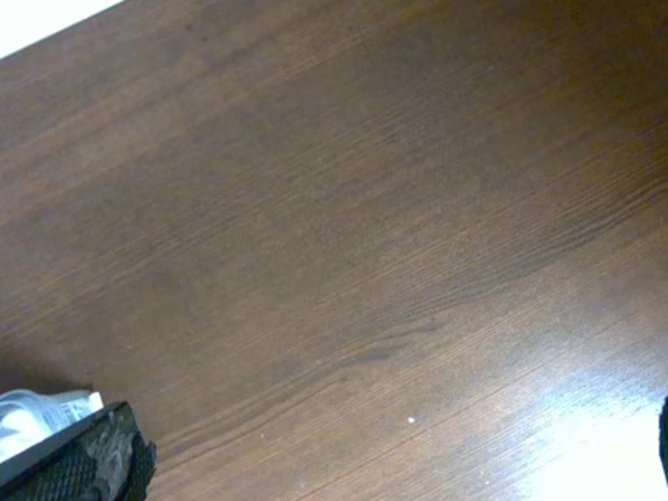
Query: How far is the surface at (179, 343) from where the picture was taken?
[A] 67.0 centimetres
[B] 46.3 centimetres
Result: B
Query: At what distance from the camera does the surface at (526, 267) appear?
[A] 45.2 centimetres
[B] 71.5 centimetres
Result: A
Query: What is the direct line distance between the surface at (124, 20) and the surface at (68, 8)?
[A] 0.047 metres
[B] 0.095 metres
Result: A
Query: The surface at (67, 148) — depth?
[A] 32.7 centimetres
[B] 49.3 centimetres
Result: B
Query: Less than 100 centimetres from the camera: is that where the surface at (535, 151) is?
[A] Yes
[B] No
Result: A
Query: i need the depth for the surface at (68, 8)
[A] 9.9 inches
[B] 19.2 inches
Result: B
